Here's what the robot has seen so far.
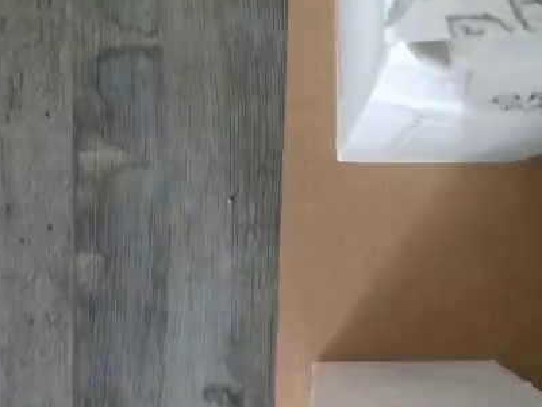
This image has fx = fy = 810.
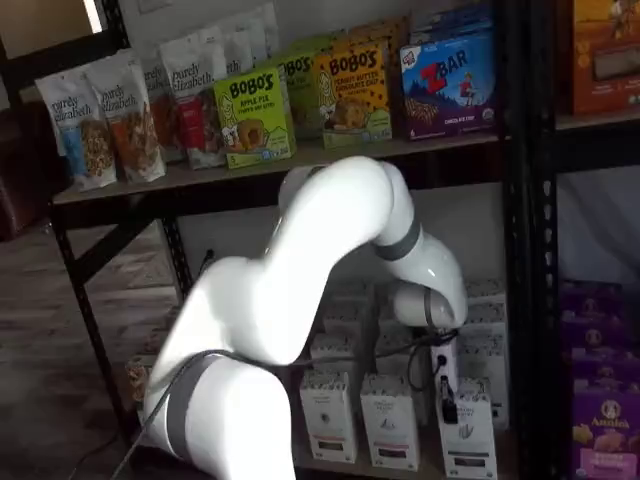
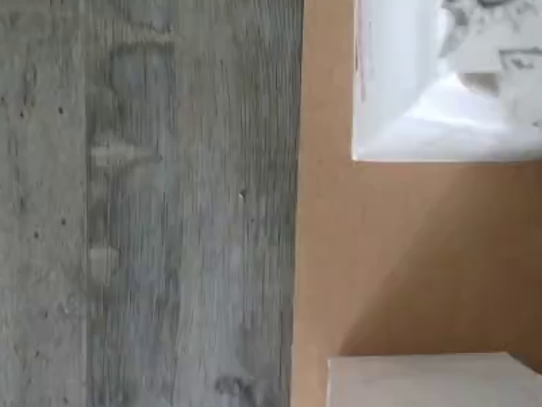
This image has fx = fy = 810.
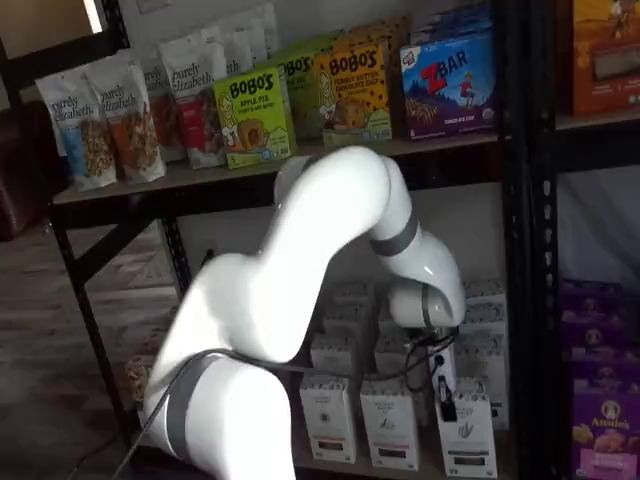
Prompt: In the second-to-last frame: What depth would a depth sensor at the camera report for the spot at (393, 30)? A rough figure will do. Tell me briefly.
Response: I'd estimate 17 cm.

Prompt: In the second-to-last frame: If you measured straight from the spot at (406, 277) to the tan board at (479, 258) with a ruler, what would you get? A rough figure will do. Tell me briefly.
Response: About 3 cm, straight-line.

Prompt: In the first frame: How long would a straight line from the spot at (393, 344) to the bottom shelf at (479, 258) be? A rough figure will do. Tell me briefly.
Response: Somewhere around 4 cm.

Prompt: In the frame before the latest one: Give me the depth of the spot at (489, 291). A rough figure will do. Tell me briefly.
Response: 29 cm or so.

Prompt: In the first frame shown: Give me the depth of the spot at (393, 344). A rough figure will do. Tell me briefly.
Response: About 29 cm.

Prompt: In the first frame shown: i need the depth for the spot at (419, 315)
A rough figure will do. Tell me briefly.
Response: Roughly 29 cm from the viewpoint.

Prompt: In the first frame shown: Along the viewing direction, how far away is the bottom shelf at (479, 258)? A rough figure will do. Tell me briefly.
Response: About 28 cm from the camera.

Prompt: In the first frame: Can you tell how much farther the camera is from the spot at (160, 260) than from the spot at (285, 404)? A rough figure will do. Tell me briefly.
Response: 7 cm behind.

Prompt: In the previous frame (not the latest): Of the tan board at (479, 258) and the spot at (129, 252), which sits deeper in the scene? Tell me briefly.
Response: the spot at (129, 252)

